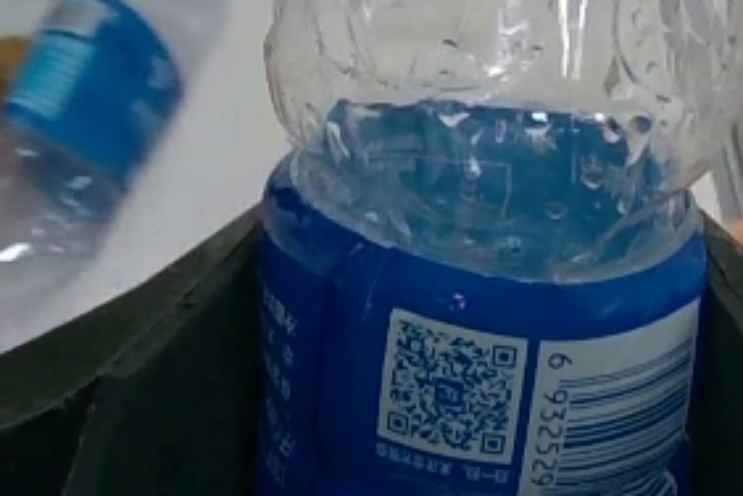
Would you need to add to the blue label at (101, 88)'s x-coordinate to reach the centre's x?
yes

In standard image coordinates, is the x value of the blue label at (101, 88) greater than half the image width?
no

